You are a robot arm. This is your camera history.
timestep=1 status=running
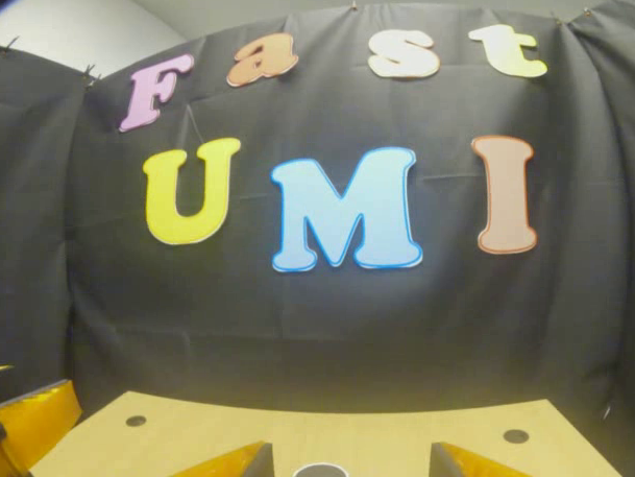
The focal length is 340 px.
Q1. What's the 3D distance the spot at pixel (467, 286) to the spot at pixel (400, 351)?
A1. 0.229 m

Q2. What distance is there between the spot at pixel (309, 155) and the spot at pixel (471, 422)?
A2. 0.794 m

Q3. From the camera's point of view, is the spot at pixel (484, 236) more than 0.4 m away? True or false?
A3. true

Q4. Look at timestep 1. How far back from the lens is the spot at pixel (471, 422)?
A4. 0.560 m

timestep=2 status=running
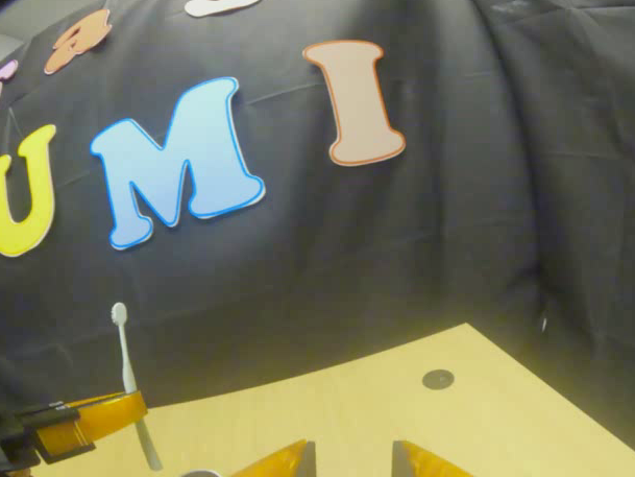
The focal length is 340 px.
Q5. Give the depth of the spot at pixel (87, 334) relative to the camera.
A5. 0.587 m

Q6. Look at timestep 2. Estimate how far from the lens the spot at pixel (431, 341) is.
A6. 0.616 m

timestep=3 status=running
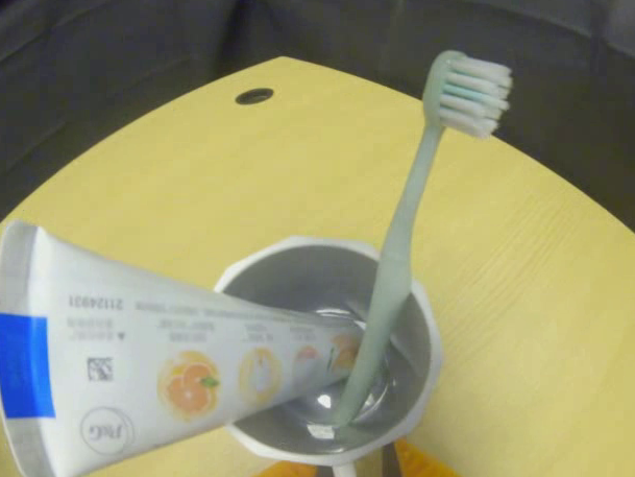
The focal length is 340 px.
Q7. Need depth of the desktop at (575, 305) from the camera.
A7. 0.217 m

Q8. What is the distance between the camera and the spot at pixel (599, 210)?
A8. 0.278 m

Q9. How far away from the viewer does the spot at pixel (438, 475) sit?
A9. 0.086 m

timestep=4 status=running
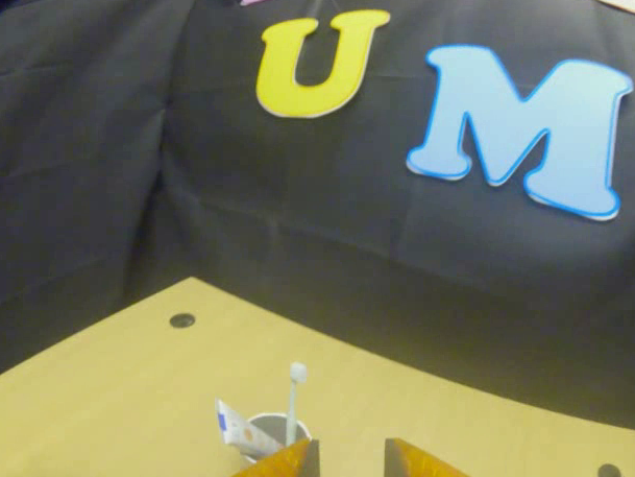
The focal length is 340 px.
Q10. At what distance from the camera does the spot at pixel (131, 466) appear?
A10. 0.312 m

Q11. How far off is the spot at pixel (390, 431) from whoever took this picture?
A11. 0.423 m

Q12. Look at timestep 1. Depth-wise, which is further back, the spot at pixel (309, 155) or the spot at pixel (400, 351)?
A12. the spot at pixel (309, 155)

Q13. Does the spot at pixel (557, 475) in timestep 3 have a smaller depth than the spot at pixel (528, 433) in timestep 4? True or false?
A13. true

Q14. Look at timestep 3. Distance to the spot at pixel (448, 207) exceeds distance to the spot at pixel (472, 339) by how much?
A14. 0.075 m

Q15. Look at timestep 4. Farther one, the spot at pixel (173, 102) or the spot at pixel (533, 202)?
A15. the spot at pixel (173, 102)

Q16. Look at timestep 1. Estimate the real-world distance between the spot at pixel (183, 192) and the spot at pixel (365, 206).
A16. 0.490 m

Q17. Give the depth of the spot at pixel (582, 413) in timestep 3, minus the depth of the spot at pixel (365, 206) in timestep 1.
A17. -0.590 m

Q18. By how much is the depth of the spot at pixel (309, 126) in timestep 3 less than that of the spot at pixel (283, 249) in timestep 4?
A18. 0.354 m

